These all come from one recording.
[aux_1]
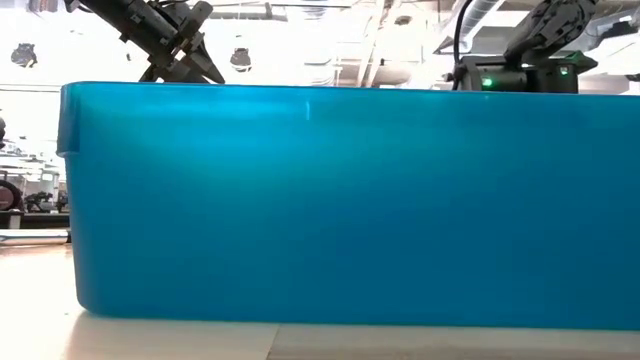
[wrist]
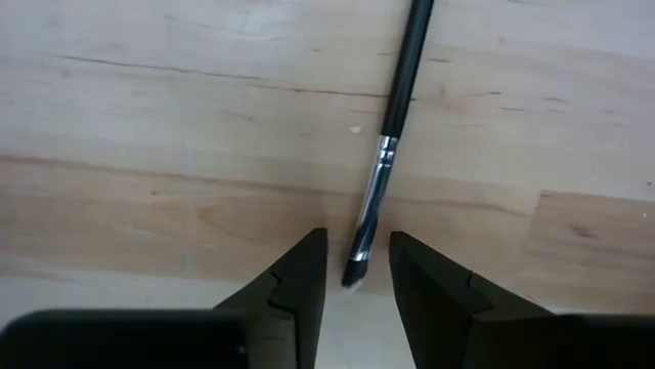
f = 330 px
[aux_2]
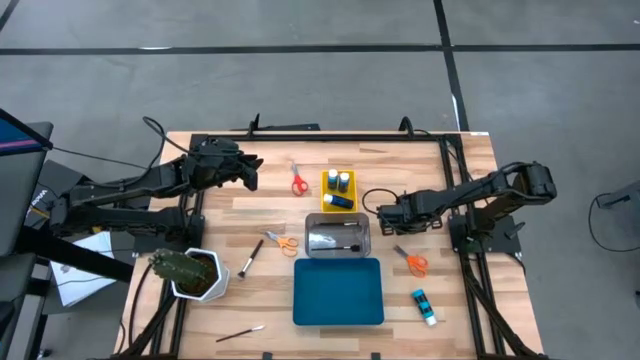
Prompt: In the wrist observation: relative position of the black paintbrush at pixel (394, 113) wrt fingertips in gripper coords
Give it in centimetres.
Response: 0.9 centimetres to the right, 4.2 centimetres up, 0.1 centimetres forward

